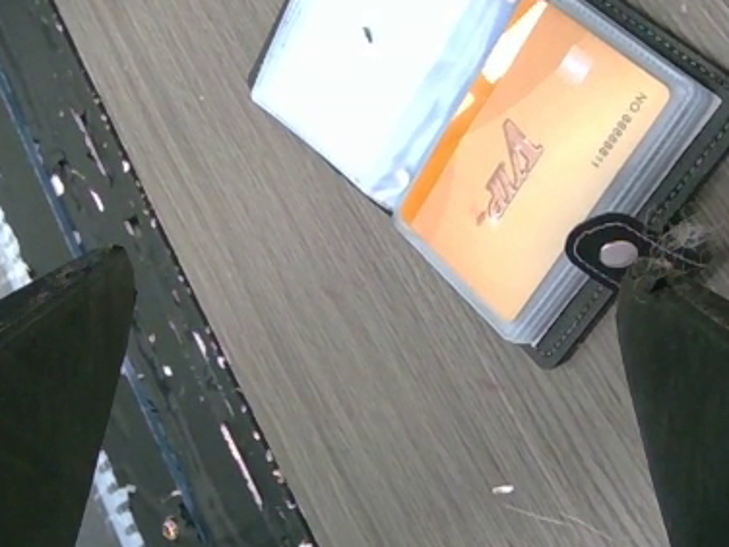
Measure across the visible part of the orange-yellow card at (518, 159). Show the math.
Actual span ≈ 8.4 cm
Endpoints: (446, 263), (602, 41)
Span in pixels = √((602 − 446)² + (263 − 41)²) = 271 px
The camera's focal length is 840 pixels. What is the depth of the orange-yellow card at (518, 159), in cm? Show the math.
Distance = focal length × actual span ÷ span in pixels = 840 × 8.4 ÷ 271 = 26.0 cm
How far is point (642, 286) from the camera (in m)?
0.14
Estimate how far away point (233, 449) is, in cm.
36.0
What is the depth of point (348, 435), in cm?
31.9
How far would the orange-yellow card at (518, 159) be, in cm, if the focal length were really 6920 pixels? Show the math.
Distance = focal length × actual span ÷ span in pixels = 6920 × 8.4 ÷ 271 = 214.5 cm
